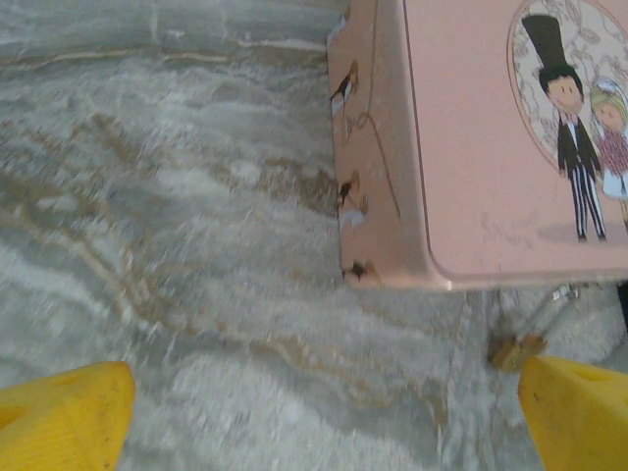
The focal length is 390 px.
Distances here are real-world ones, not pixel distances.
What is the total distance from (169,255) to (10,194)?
2.99 inches

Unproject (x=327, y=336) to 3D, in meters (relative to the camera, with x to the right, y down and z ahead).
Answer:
(0.005, 0.058, 0.222)

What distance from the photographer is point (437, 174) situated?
16.1cm

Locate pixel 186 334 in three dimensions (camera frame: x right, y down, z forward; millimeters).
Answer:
(-67, 50, 196)

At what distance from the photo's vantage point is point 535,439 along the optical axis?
0.089 metres

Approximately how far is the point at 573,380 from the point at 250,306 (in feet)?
0.525

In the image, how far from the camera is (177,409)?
0.618 ft

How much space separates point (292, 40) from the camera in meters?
0.246

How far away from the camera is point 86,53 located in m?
0.200

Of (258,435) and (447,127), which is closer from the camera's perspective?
(447,127)

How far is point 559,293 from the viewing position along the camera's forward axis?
0.966 feet

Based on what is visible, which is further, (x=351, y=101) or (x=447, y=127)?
(x=351, y=101)

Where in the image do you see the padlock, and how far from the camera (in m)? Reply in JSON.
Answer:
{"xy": [518, 350], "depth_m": 0.244}

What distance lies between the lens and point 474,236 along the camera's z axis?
0.163 meters

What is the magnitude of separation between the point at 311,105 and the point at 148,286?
0.144 m

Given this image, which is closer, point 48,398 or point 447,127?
point 48,398

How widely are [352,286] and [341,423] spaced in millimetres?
78

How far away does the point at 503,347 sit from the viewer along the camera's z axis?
0.818 feet
